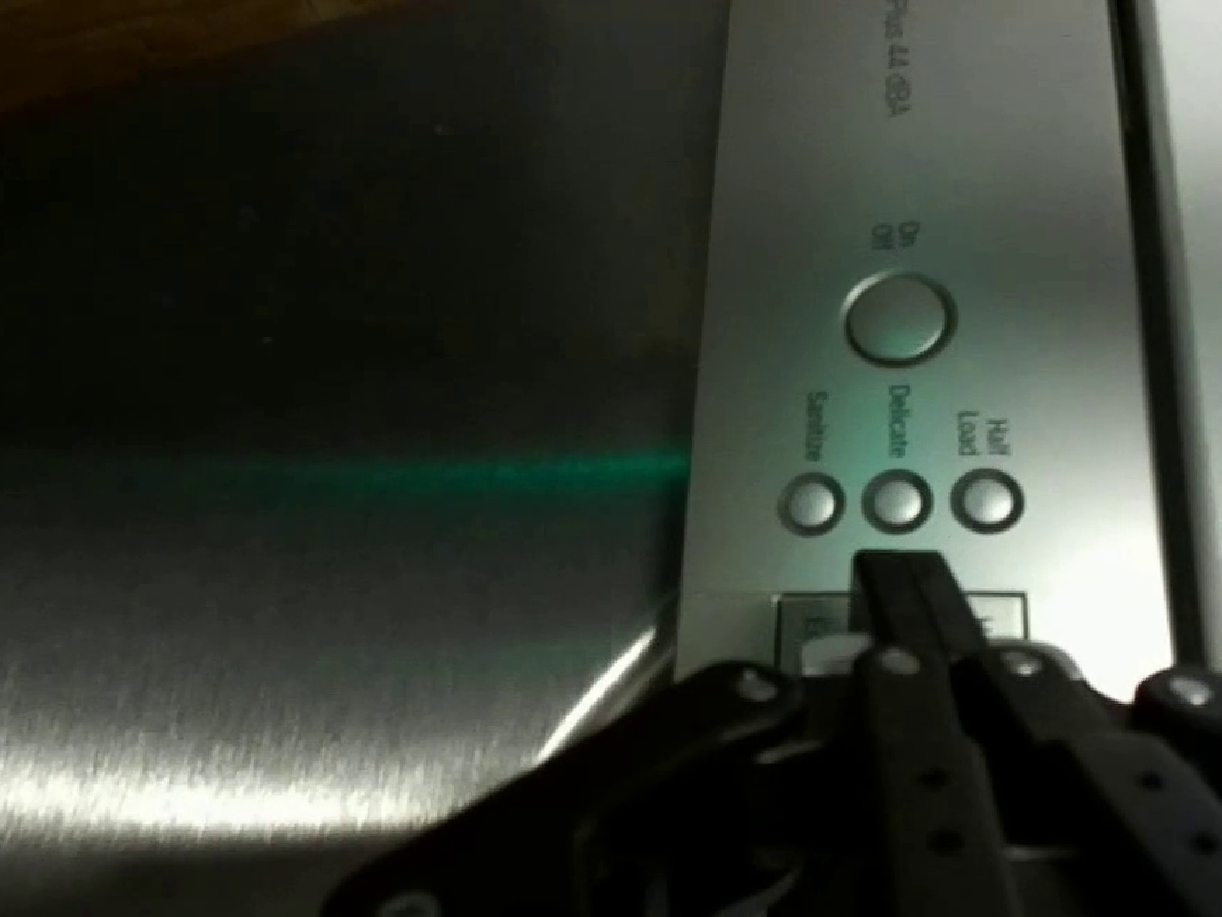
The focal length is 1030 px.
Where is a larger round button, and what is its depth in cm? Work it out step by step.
Location: (898, 318)
Edge pixels: (846, 320), (951, 320)
Span in the image = 951 − 846 = 105 px
True span ≈ 2.2 cm
Depth = focal length × true span ÷ span in the image = 1030 × 2.2 ÷ 105 = 21.6 cm
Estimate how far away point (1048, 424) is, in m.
0.201
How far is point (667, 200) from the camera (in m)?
0.252
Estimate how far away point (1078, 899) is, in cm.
9.0
